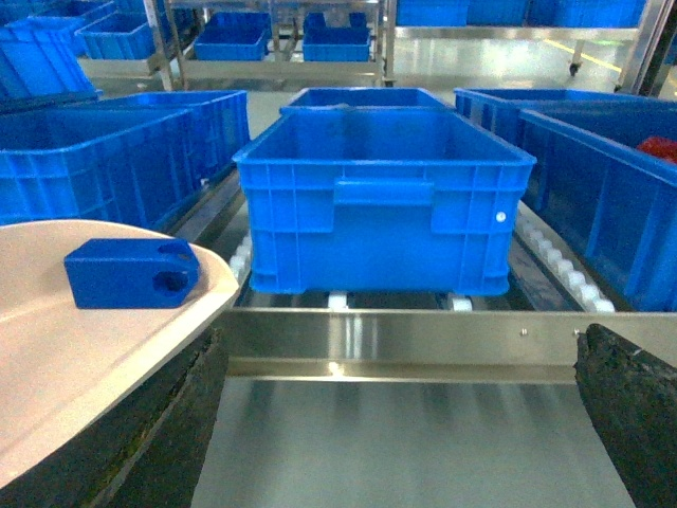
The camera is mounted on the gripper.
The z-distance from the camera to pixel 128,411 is 7.2 centimeters.
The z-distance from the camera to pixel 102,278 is 31.0 centimeters.
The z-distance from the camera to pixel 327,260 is 48.3 centimeters.
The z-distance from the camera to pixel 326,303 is 51.7 centimeters.
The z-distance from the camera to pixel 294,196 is 44.3 centimeters.
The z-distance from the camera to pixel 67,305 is 33.2 centimeters.
